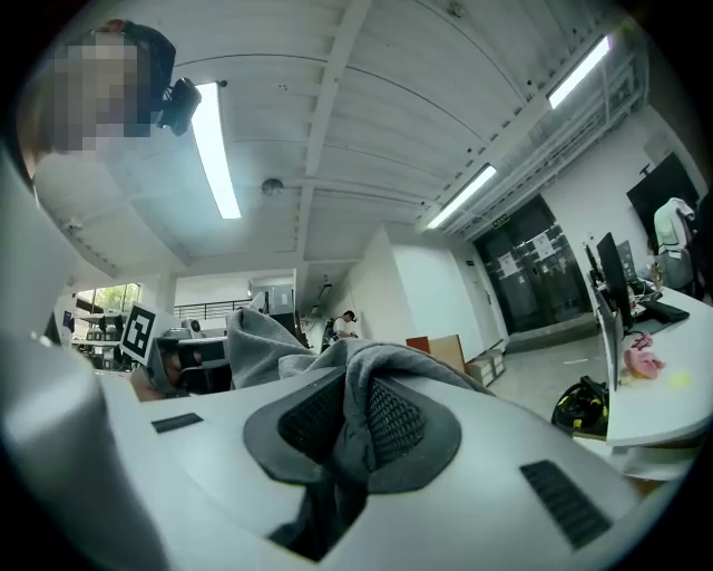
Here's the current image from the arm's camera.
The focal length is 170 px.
Distance of the spot at pixel x=389, y=131 from the lens in m? A rough figure will do. Tell me briefly.
The depth is 1.3 meters.
How much further from the camera does the spot at pixel x=339, y=244 appear to be than the spot at pixel x=328, y=141 in m? A rough figure will do. Tell me briefly.
By about 1.9 meters.
For this image, determine the depth of the spot at pixel x=347, y=268. Measure in m. A rough figure will do. Tell me briefly.
The camera is 4.3 meters from the spot at pixel x=347, y=268.
Could you estimate how far the spot at pixel x=331, y=147 is from the camera in m? A rough figure will do. Tell me briefly.
I'd say 1.4 meters.
Report the depth value at the spot at pixel x=339, y=166. Measure in m. A rough figure will do. Tell me briefly.
I'd say 1.6 meters.
Find the distance between the spot at pixel x=389, y=131 and the spot at pixel x=339, y=166. Measure in m. A rough figure will do. Tell me briefly.
About 0.6 meters apart.
